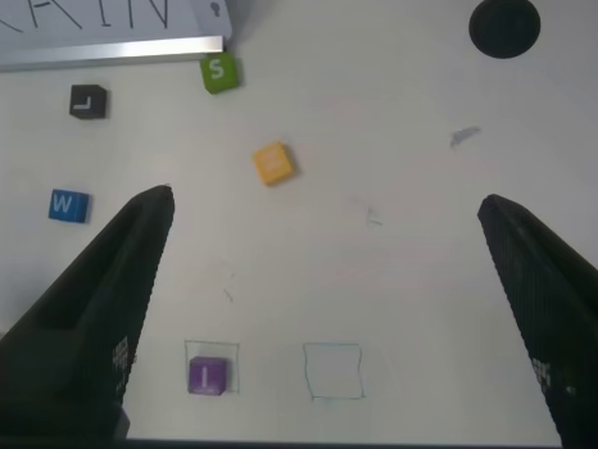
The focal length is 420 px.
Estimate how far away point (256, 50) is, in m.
0.395
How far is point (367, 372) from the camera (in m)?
0.358
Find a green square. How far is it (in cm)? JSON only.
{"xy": [217, 66], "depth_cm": 38.1}
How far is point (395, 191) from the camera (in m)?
0.366
